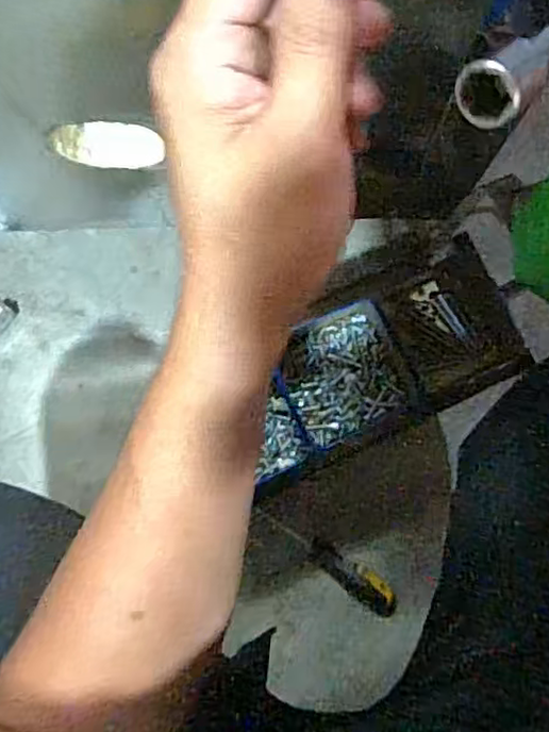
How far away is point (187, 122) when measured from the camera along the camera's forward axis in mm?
203

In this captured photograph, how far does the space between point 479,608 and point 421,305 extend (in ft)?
1.026

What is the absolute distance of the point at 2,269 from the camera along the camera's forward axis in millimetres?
836

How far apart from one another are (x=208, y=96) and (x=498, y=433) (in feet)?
1.435

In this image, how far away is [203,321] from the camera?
0.232m

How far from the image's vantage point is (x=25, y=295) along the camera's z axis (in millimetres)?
830

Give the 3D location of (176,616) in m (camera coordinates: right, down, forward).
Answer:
(-0.042, 0.108, 0.315)

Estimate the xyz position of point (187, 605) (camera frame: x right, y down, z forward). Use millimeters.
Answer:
(-37, 104, 315)

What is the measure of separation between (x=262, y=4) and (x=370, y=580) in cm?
68.8

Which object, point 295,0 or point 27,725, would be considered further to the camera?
point 27,725

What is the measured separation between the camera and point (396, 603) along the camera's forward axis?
0.775 metres

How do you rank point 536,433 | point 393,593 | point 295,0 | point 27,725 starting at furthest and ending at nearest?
point 393,593, point 536,433, point 27,725, point 295,0

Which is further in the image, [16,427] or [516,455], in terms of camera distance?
[16,427]

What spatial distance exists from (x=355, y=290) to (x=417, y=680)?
14.68 inches

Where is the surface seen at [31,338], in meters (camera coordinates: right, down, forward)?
(-0.284, -0.034, 0.829)

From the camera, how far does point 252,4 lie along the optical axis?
19.6 centimetres

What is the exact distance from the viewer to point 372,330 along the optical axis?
70.7 cm

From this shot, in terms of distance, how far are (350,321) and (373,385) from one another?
0.234ft

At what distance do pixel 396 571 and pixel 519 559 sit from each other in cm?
25.3

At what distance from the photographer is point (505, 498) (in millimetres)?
553

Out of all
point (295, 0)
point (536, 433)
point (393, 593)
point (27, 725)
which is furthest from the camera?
point (393, 593)

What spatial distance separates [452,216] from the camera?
0.703m

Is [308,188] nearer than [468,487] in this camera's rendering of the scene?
Yes
